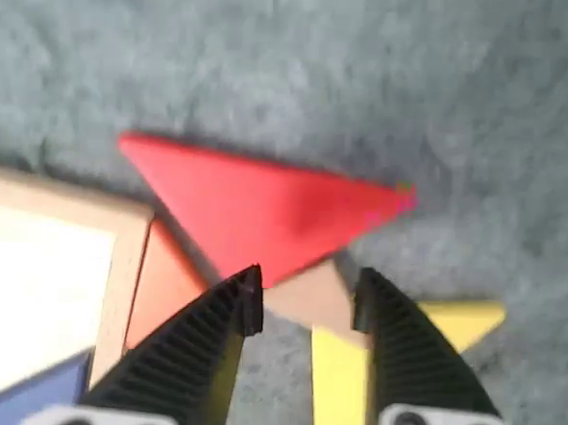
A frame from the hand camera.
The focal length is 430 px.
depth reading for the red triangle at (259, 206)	6 inches
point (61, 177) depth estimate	6 inches
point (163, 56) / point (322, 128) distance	2 inches
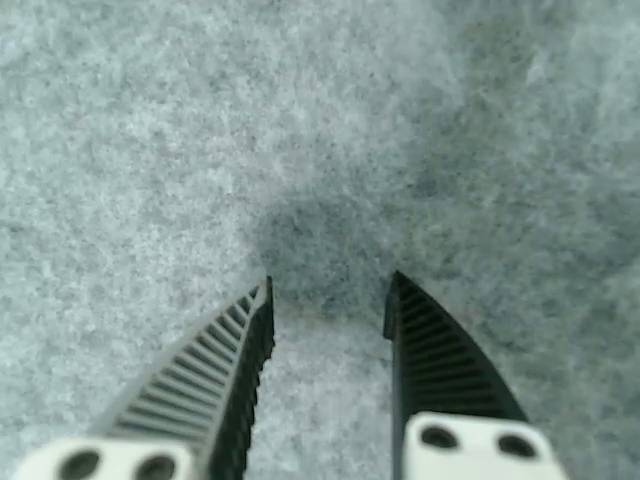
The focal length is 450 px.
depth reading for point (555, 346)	5 inches
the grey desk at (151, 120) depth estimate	5 inches
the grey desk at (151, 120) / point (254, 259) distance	2 inches
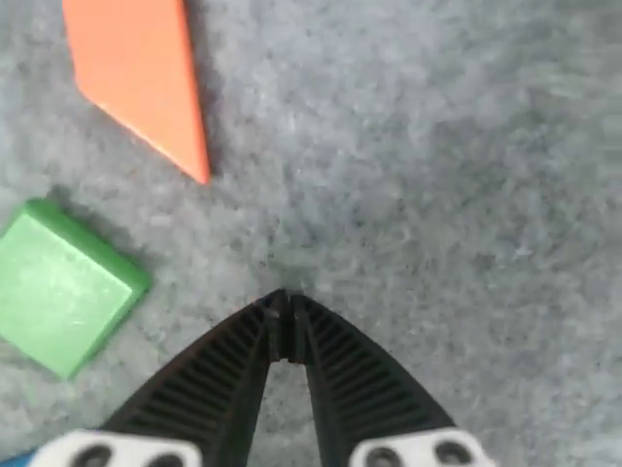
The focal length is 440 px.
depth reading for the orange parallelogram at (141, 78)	4 inches
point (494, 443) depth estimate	5 inches
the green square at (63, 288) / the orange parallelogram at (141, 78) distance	2 inches
